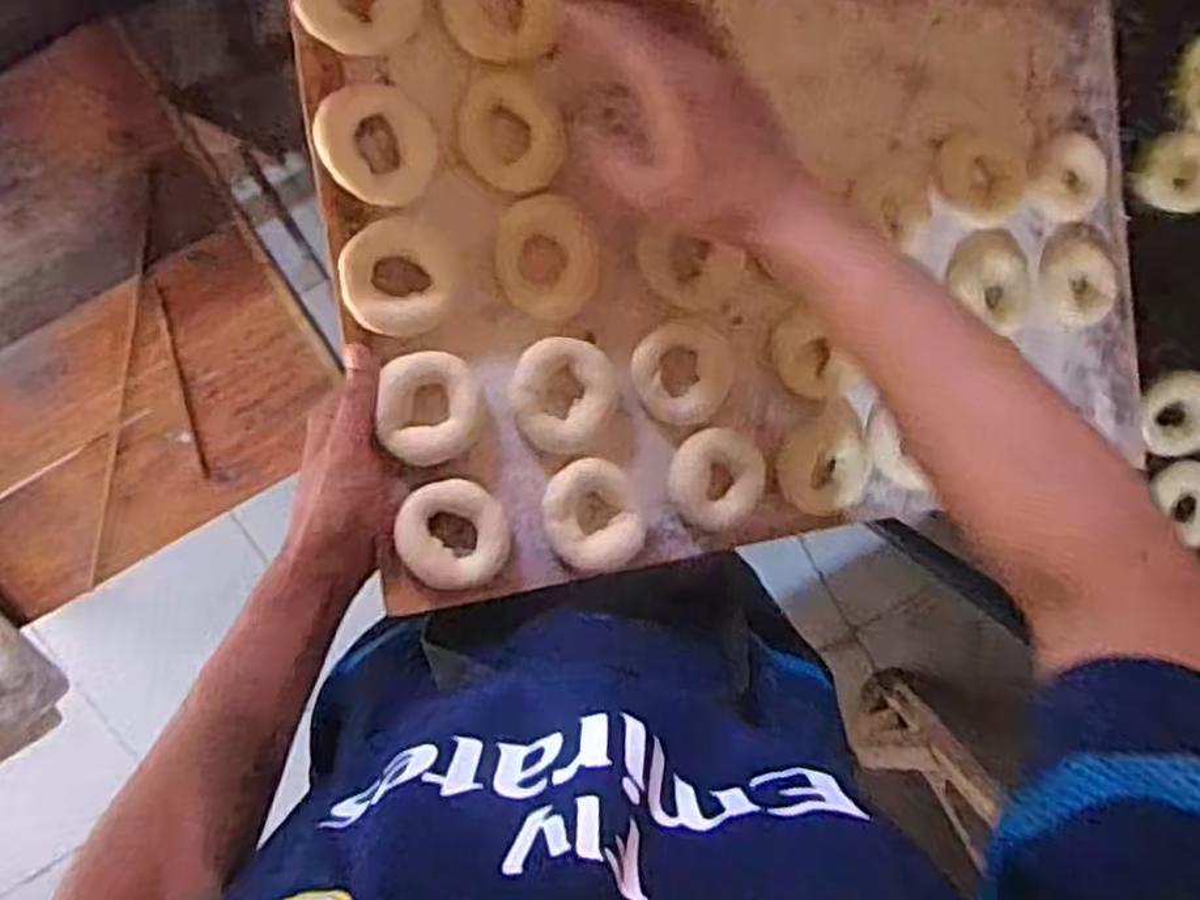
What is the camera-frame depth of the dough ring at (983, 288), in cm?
69.1
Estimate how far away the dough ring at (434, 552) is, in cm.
58.4
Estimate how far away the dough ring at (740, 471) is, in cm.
63.1
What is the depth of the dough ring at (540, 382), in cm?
60.8
